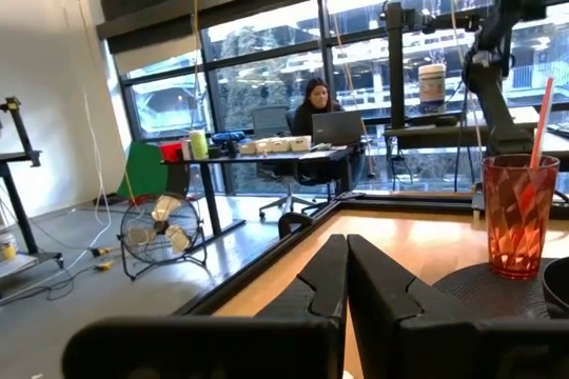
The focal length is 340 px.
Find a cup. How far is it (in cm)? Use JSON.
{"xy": [518, 187], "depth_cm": 43.9}
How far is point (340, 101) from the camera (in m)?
3.522
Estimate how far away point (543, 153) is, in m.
0.911
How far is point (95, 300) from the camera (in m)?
2.210
